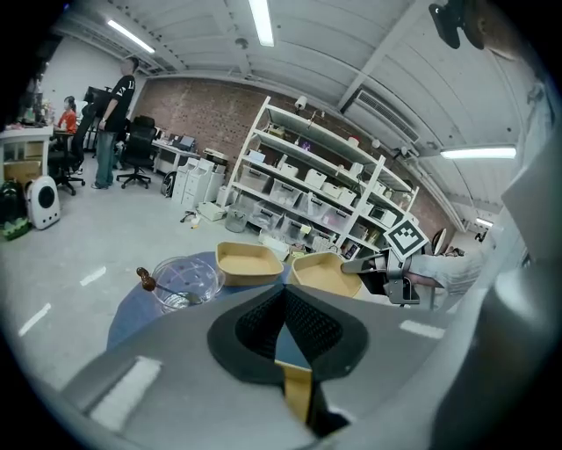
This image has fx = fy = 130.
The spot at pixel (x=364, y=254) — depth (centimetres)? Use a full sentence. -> The spot at pixel (x=364, y=254) appears at a camera distance of 261cm.
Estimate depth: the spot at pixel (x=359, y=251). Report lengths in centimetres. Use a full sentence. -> From the lens, the spot at pixel (x=359, y=251) is about 275cm away.
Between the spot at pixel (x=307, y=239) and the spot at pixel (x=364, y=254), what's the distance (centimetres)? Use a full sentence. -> The spot at pixel (x=364, y=254) lies at a distance from the spot at pixel (x=307, y=239) of about 158cm.
